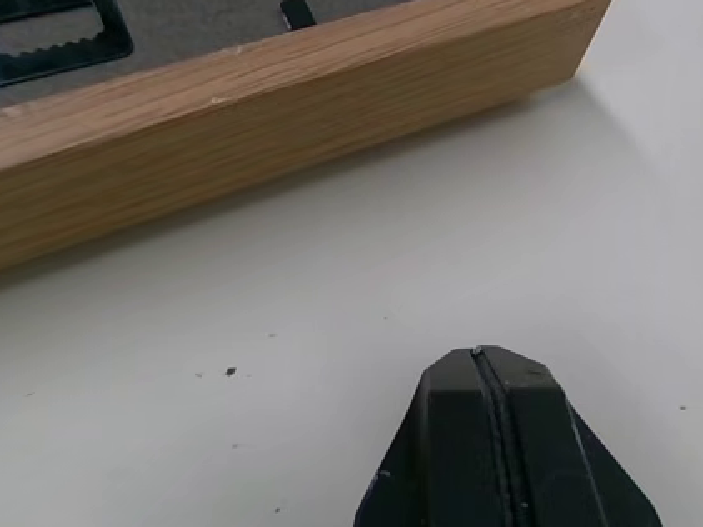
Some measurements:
depth reading for the surface at x=395, y=524: 2.5 inches.
depth reading for the surface at x=378, y=239: 4.5 inches.
measured depth of the surface at x=425, y=504: 2.4 inches.
the surface at x=87, y=307 distance from lens: 4.3 inches.
